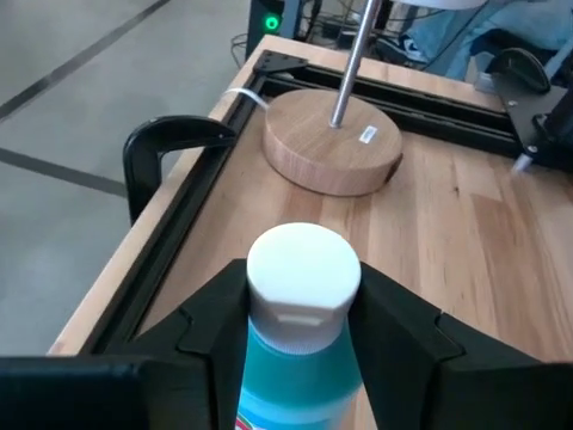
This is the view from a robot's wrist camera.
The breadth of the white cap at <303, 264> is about 2.4 centimetres.
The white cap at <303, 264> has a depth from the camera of 9.4 centimetres.
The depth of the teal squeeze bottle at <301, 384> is 10.0 centimetres.
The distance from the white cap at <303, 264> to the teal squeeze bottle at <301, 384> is 3.3 centimetres.
